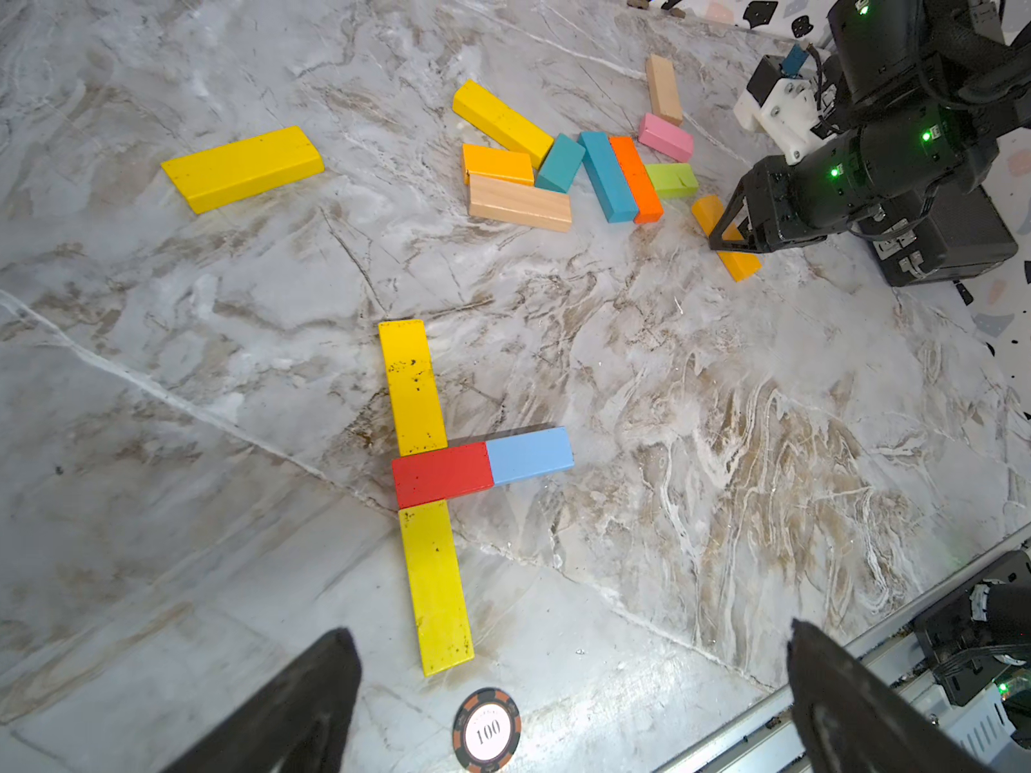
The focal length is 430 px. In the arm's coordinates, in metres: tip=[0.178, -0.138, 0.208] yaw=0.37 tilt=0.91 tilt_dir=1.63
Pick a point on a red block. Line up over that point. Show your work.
Red block: at (443, 473)
Spot straight below the gripper: (457, 610)
Offset right in the picture ≈ -0.016 m
Offset up in the picture ≈ 0.075 m
Picture right, in the arm's axes = (cos(yaw), sin(yaw)) = (cos(0.37), sin(0.37)) = (0.932, 0.362)
Picture up, in the arm's axes = (-sin(yaw), cos(yaw)) = (-0.362, 0.932)
Move = offset right × picture right + offset up × picture up = -0.016 × (0.932, 0.362) + 0.075 × (-0.362, 0.932) = (-0.042, 0.064) m
Goal = tip + move = (0.178, -0.138) + (-0.042, 0.064) = (0.136, -0.074) m
Distance to move = √((-0.042)² + 0.064²) = 0.077 m
Lined up to begin with (within 0.02 m)? 0.077 ≥ 0.02, so no
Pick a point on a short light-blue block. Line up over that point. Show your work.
Short light-blue block: at (529, 455)
Spot straight below the gripper: (457, 610)
Offset right in the picture ≈ 0.040 m
Offset up in the picture ≈ 0.091 m
Picture right, in the arm's axes = (cos(yaw), sin(yaw)) = (cos(0.37), sin(0.37)) = (0.932, 0.362)
Picture up, in the arm's axes = (-sin(yaw), cos(yaw)) = (-0.362, 0.932)
Move = offset right × picture right + offset up × picture up = 0.040 × (0.932, 0.362) + 0.091 × (-0.362, 0.932) = (0.004, 0.099) m
Goal = tip + move = (0.178, -0.138) + (0.004, 0.099) = (0.182, -0.039) m
Distance to move = √(0.004² + 0.099²) = 0.099 m
Lined up to begin with (within 0.02 m)? 0.099 ≥ 0.02, so no
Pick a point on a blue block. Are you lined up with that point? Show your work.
Blue block: at (563, 159)
Spot straight below the gripper: (457, 610)
Offset right in the picture ≈ 0.062 m
Offset up in the picture ≈ 0.354 m
Picture right, in the arm's axes = (cos(yaw), sin(yaw)) = (cos(0.37), sin(0.37)) = (0.932, 0.362)
Picture up, in the arm's axes = (-sin(yaw), cos(yaw)) = (-0.362, 0.932)
Move = offset right × picture right + offset up × picture up = 0.062 × (0.932, 0.362) + 0.354 × (-0.362, 0.932) = (-0.070, 0.352) m
Goal = tip + move = (0.178, -0.138) + (-0.070, 0.352) = (0.108, 0.214) m
Distance to move = √((-0.070)² + 0.352²) = 0.359 m
Lined up (within 0.02 m)? 0.359 ≥ 0.02, so no
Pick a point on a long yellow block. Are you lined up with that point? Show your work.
Long yellow block: at (220, 175)
Spot straight below the gripper: (457, 610)
Offset right in the picture ≈ -0.178 m
Offset up in the picture ≈ 0.251 m
Picture right, in the arm's axes = (cos(yaw), sin(yaw)) = (cos(0.37), sin(0.37)) = (0.932, 0.362)
Picture up, in the arm's axes = (-sin(yaw), cos(yaw)) = (-0.362, 0.932)
Move = offset right × picture right + offset up × picture up = -0.178 × (0.932, 0.362) + 0.251 × (-0.362, 0.932) = (-0.257, 0.169) m
Goal = tip + move = (0.178, -0.138) + (-0.257, 0.169) = (-0.079, 0.031) m
Distance to move = √((-0.257)² + 0.169²) = 0.308 m
Lined up (within 0.02 m)? 0.308 ≥ 0.02, so no
